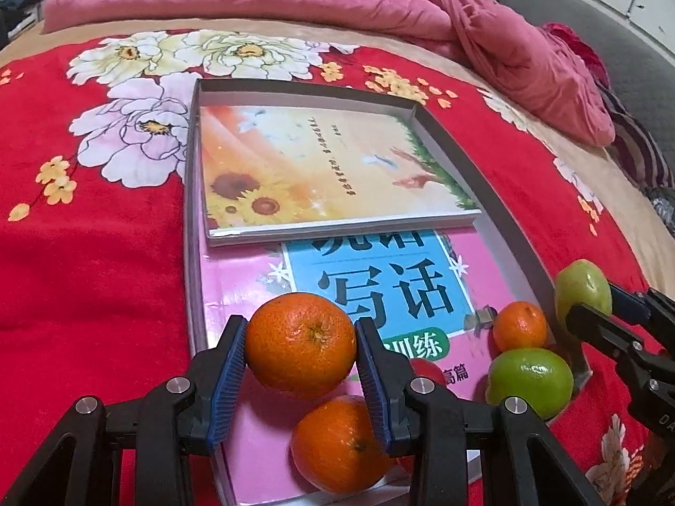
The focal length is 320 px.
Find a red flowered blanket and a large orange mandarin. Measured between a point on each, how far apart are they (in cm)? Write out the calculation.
Red flowered blanket: at (42, 286), depth ≈ 12.9 cm
Large orange mandarin: at (300, 342), depth ≈ 10.1 cm
Gap in the image plane ≈ 14.2 cm
Depth gap = 12.9 − 10.1 = 2.8 cm
Distance = √(gap in the image plane² + depth gap²) = √(14.2² + 2.8²) = 14.5 cm
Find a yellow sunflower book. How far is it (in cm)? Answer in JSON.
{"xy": [286, 172], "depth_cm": 20.5}
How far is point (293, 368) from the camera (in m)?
0.100
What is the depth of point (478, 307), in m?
0.184
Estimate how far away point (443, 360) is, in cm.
15.5
